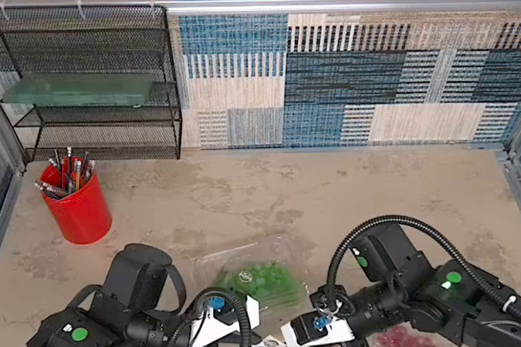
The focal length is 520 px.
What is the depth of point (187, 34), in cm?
103.6
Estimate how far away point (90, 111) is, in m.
1.172
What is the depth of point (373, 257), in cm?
61.7
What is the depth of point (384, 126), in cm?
123.0
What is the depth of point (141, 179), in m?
1.185
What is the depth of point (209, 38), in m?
1.047
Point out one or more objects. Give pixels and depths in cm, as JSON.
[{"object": "black wire mesh shelf", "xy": [65, 78], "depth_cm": 109.2}, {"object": "green tray on shelf", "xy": [42, 89], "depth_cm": 100.0}, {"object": "pens in cup", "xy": [67, 175], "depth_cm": 101.3}, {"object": "red pen cup", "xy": [73, 193], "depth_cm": 97.2}]
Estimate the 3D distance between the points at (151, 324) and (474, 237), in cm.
74.4
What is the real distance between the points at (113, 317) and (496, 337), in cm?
39.7
